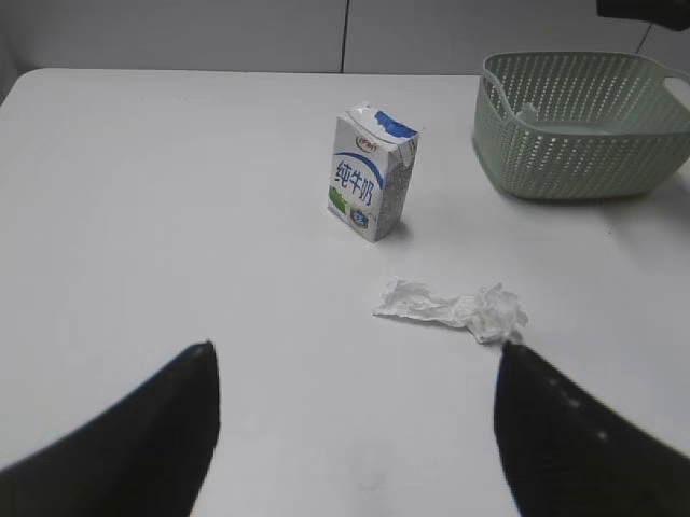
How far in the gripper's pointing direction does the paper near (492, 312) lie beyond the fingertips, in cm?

23.5

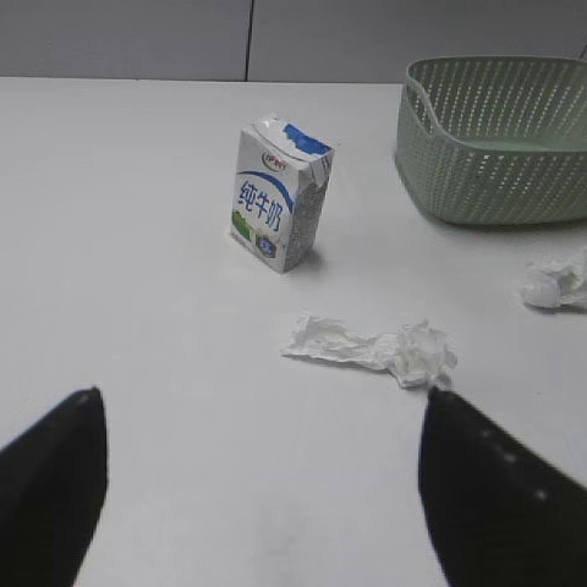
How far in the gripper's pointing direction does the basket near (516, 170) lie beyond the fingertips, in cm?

35.8

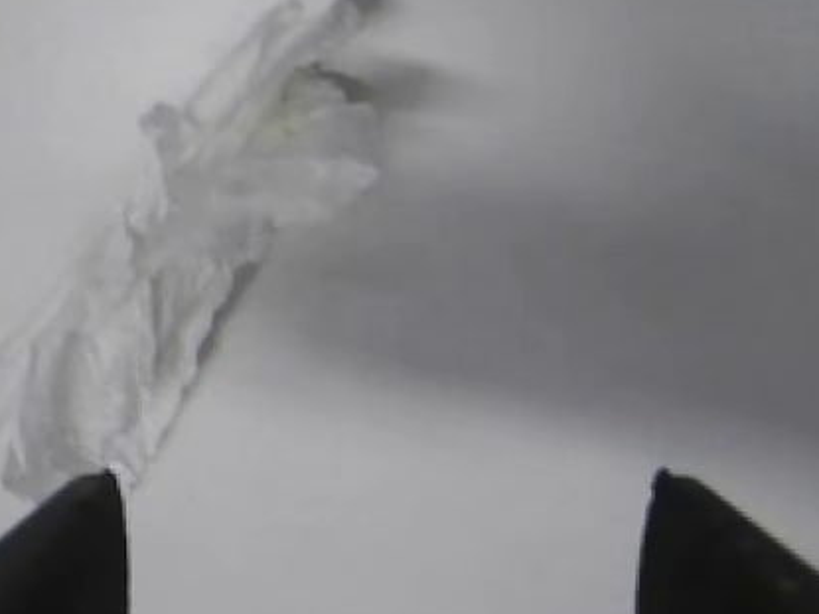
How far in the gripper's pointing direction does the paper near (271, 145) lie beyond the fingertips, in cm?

5.1

